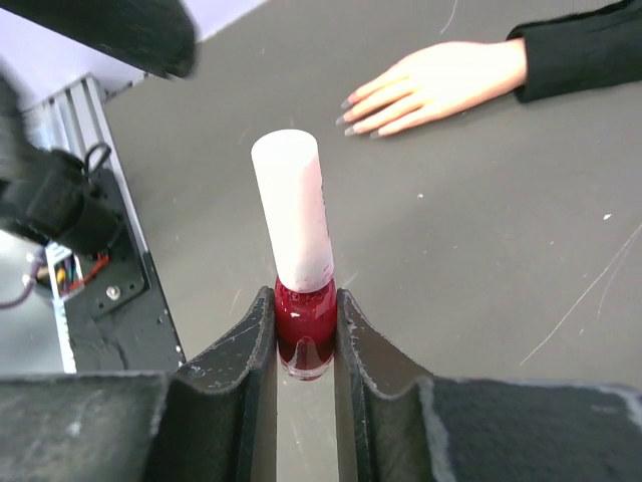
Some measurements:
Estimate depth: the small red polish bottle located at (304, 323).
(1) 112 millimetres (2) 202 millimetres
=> 1
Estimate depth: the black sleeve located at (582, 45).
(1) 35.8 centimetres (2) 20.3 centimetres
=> 1
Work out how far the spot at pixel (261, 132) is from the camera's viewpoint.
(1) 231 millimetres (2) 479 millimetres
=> 2
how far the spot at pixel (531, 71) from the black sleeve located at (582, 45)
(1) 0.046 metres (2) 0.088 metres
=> 1
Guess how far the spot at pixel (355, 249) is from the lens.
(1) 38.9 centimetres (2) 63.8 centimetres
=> 1
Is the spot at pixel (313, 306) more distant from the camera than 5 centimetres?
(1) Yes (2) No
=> 1
